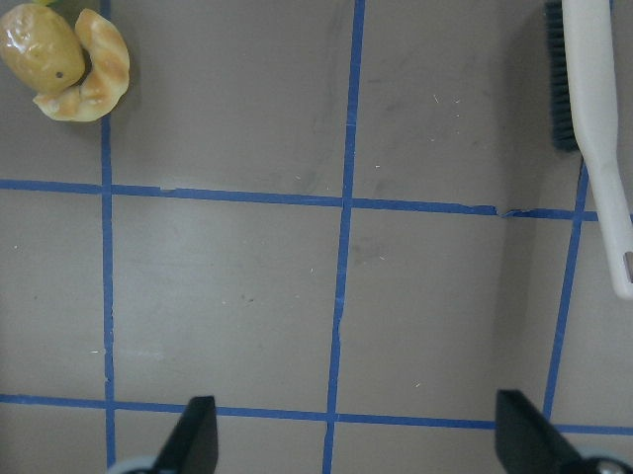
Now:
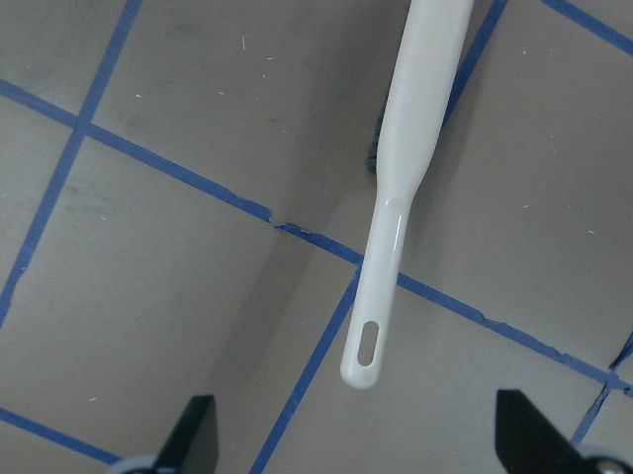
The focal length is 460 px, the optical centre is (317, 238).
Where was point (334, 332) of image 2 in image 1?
[572, 274]
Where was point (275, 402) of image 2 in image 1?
[546, 341]
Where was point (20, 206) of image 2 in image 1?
[324, 273]
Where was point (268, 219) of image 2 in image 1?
[496, 213]
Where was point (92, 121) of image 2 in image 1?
[353, 197]
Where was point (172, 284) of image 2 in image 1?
[444, 286]
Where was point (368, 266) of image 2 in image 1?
[605, 217]
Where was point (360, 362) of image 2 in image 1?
[630, 281]
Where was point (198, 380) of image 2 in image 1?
[485, 346]
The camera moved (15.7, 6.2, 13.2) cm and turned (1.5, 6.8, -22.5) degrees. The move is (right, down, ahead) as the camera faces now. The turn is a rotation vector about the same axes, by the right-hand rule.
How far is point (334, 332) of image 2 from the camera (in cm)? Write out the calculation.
In image 1: (572, 274)
Lens distortion: small
Corrected for the turn = (572, 274) rotated by (-1.5, -6.8, 22.5) degrees = (474, 364)
Disparity in x = 474 − 334 = 140 px
Pixels from centre = 474 − 317 = 157 px
Depth = (focal length × move right − pixels from centre × move ahead) / disparity = (460 × 15.7 − 157 × 13.2) / 140 = (7222 − 2072.4) / 140 = 5149.6 / 140 = 36.8 cm
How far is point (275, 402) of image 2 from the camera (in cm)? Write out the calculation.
In image 1: (546, 341)
Lens distortion: small
Corrected for the turn = (546, 341) rotated by (-1.5, -6.8, 22.5) degrees = (428, 416)
Disparity in x = 428 − 275 = 153 px
Pixels from centre = 428 − 317 = 111 px
Depth = (focal length × move right − pixels from centre × move ahead) / disparity = (460 × 15.7 − 111 × 13.2) / 153 = (7222 − 1465.2) / 153 = 5756.8 / 153 = 37.6 cm
